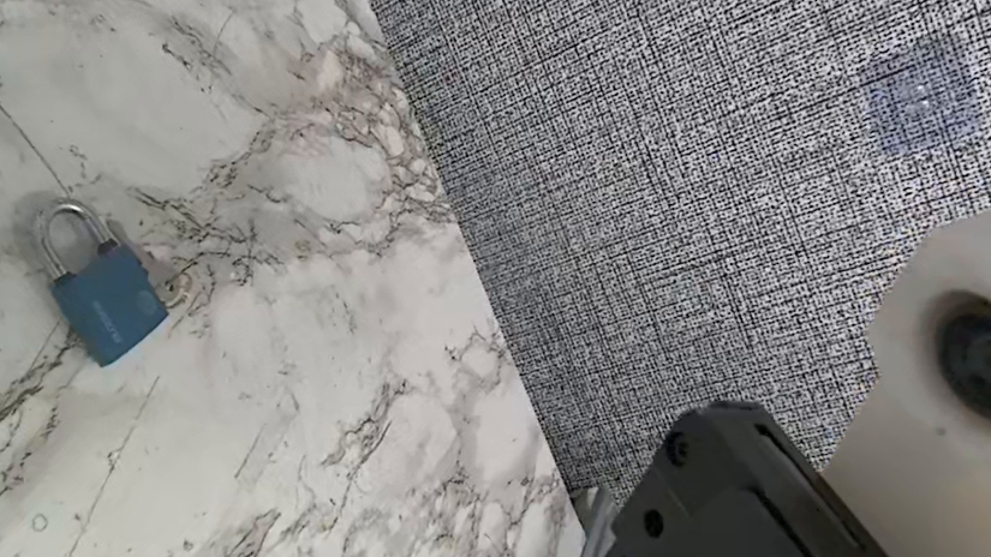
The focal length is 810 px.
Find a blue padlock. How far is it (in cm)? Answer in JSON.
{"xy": [108, 300], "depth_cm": 32.0}
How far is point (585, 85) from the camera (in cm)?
64.9
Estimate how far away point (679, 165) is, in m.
0.64
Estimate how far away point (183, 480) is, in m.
0.34
